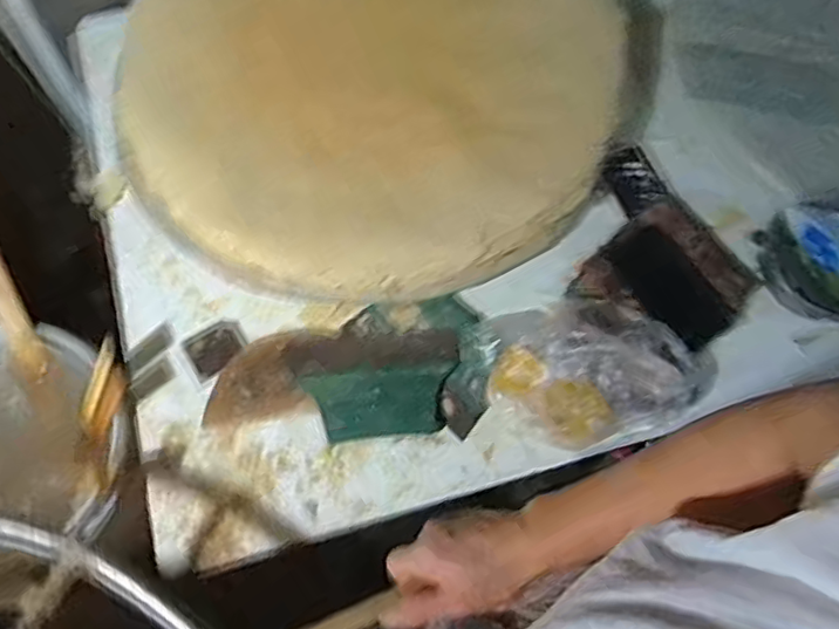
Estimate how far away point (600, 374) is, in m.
0.74
